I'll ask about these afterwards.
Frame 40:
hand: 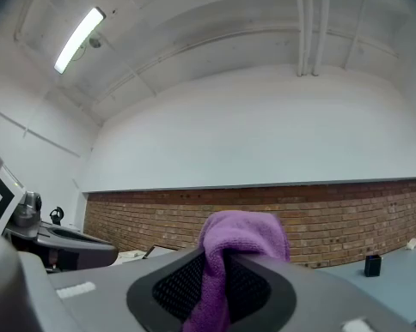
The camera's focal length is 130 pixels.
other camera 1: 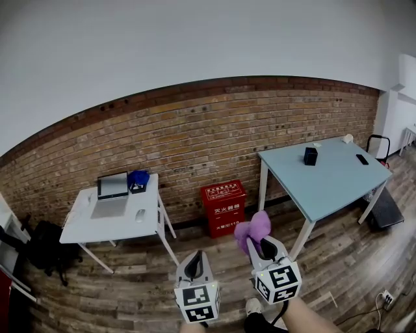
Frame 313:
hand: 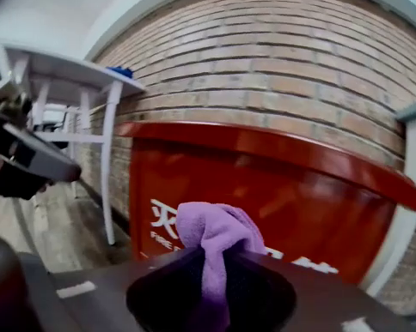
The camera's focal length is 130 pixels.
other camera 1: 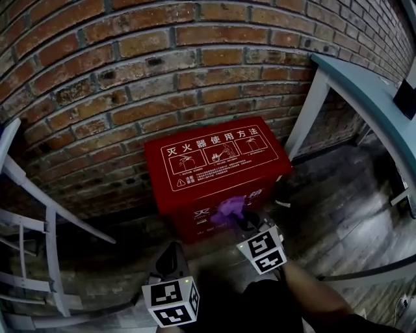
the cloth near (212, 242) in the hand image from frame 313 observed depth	0.08 m
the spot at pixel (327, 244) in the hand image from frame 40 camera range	0.63 m
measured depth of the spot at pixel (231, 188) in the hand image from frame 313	0.11 m
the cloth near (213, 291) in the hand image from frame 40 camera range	0.08 m
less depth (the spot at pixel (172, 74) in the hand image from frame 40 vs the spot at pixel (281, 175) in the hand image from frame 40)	The spot at pixel (281, 175) in the hand image from frame 40
